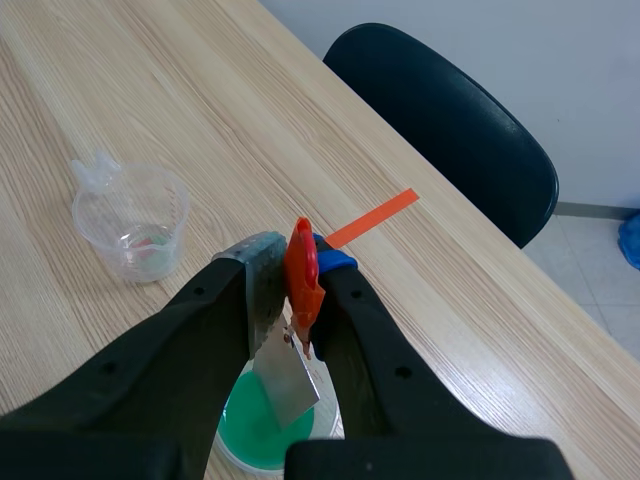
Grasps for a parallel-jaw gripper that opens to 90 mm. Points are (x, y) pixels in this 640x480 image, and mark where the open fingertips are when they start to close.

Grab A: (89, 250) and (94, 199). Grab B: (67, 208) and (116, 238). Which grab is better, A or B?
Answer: B

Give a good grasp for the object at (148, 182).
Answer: [[69, 224], [116, 216]]

